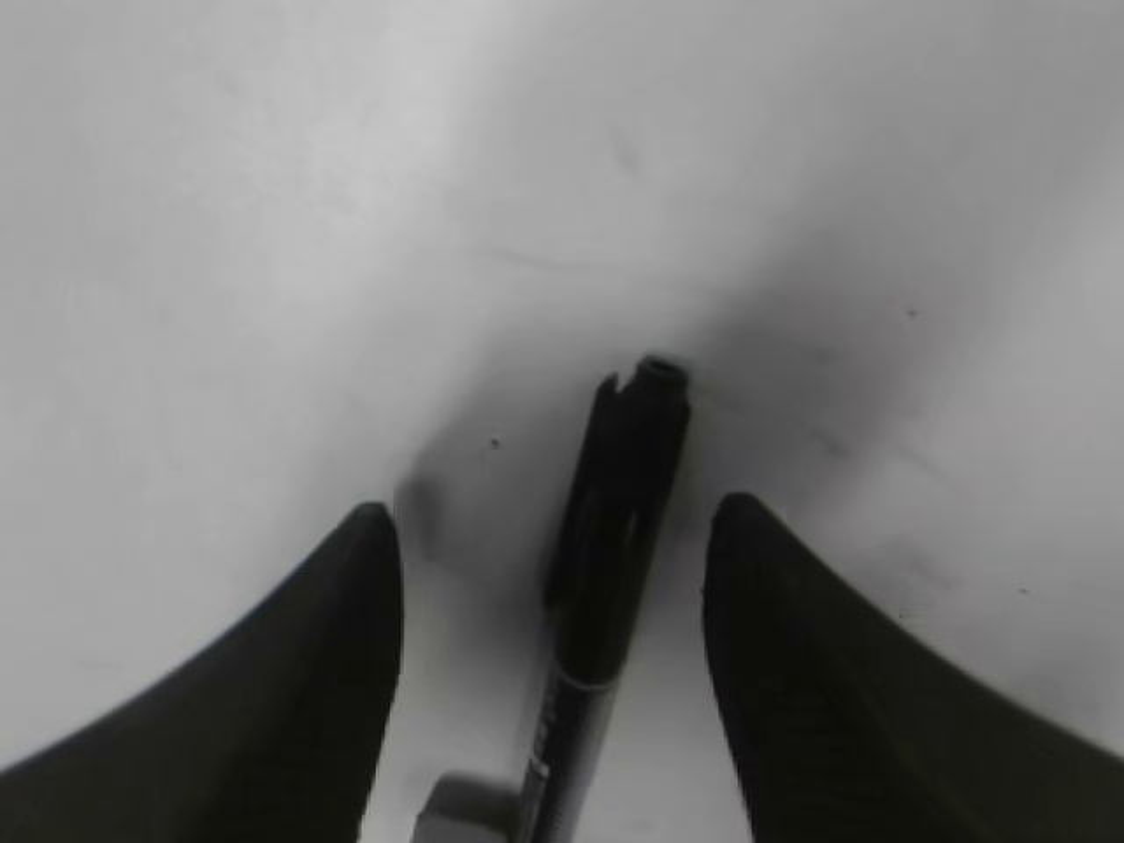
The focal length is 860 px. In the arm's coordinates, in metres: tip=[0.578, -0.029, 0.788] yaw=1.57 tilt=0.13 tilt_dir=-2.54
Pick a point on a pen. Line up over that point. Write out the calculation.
Pen: pixel (605, 598)
Going straight down, the gripper lands at: (555, 571)
Offset right in the picture ≈ 0.007 m
Offset up in the picture ≈ -0.001 m
Picture right, in the arm's axes = (cos(yaw), sin(yaw)) = (cos(1.57), sin(1.57)) = (0.001, 1.000)
Picture up, in the arm's axes = (-sin(yaw), cos(yaw)) = (-1.000, 0.001)
Move = offset right × picture right + offset up × picture up = 0.007 × (0.001, 1.000) + (-0.001) × (-1.000, 0.001) = (0.001, 0.007) m
New position = tip + move = (0.578, -0.029) + (0.001, 0.007) = (0.579, -0.022) m
Distance to move = √(0.001² + 0.007²) = 0.007 m
Lined up before moving (within 0.02 m)? 0.007 < 0.02, so yes
